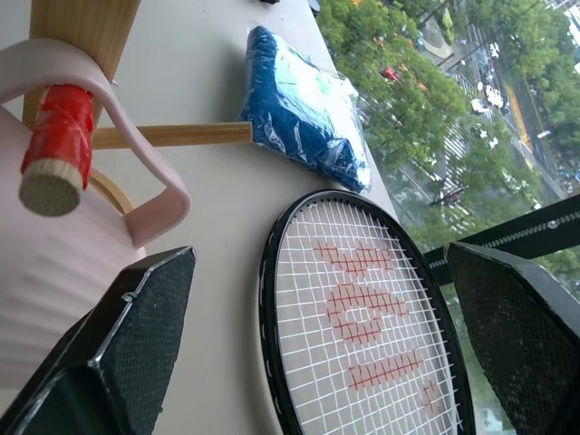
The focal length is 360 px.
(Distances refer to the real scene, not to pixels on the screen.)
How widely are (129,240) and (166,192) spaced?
29mm

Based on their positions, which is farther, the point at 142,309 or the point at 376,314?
the point at 376,314

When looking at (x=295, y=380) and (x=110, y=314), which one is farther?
(x=295, y=380)

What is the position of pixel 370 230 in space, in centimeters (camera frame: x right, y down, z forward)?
(8.8, 1.3, 36.9)

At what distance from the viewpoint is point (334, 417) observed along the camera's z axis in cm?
24.0

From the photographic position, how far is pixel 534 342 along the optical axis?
0.066 meters

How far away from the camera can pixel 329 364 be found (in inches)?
10.15

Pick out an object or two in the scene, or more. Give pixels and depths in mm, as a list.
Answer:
- red-tipped peg (56,138): 75 mm

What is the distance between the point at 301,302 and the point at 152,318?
0.661ft

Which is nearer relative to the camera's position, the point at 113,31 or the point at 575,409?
the point at 575,409

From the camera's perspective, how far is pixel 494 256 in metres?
0.084

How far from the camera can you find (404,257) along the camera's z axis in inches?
14.89

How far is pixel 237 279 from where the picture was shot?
256 mm

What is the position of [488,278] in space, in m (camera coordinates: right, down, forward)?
(0.047, 0.014, 0.082)

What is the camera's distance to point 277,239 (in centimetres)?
26.1

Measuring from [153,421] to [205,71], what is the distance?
341 millimetres

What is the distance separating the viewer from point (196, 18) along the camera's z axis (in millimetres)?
381

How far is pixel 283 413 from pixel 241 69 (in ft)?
1.104
